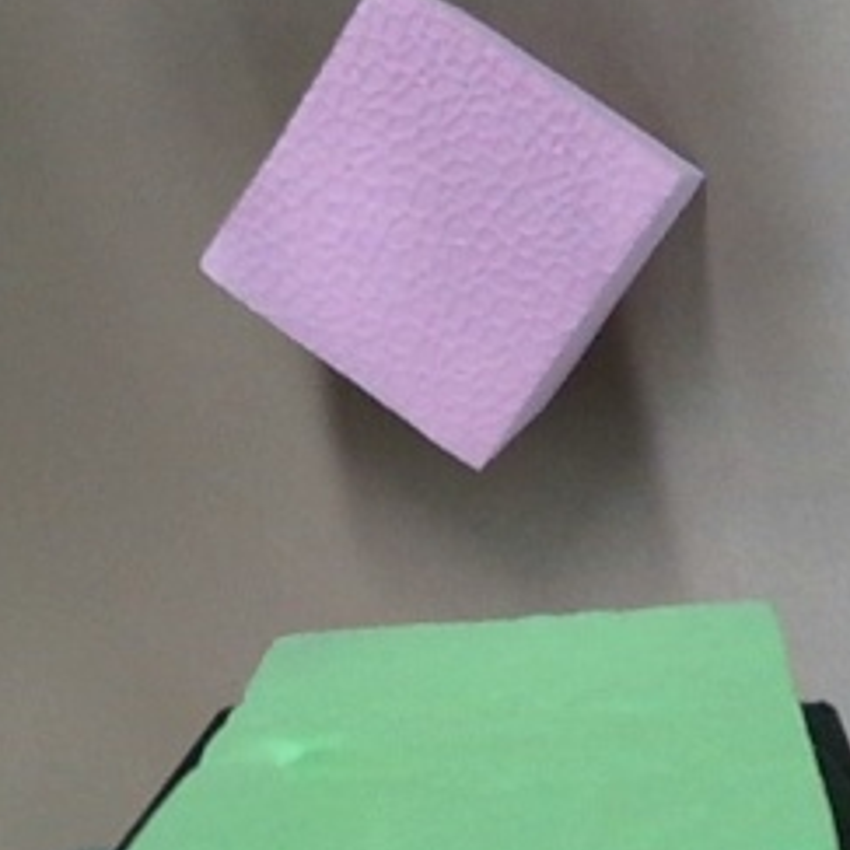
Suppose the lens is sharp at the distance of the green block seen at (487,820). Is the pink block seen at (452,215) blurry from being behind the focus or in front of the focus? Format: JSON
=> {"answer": "behind the focus"}
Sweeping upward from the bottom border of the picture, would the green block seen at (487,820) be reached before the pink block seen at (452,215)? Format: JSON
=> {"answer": "yes"}
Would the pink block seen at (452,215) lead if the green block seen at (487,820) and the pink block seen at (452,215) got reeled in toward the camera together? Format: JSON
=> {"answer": "no"}
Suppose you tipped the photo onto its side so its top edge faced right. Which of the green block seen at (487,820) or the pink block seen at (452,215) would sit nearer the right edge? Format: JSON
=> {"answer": "the pink block"}
